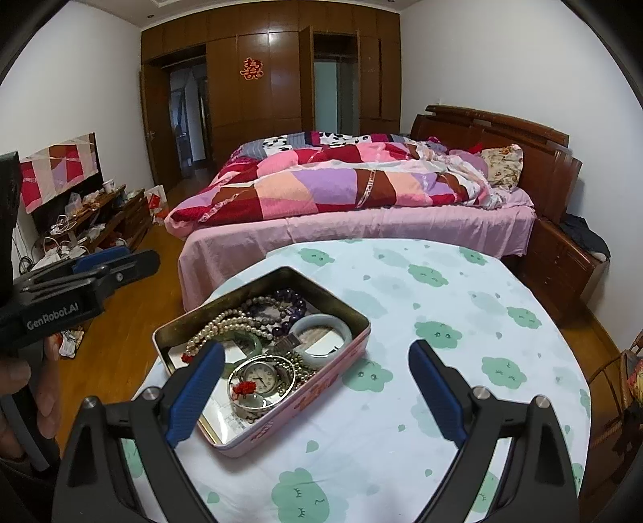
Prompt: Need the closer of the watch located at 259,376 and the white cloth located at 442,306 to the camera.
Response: The watch is closest.

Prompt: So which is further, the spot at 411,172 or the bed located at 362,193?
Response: The spot at 411,172 is farther.

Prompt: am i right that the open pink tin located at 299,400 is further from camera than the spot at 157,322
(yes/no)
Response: no

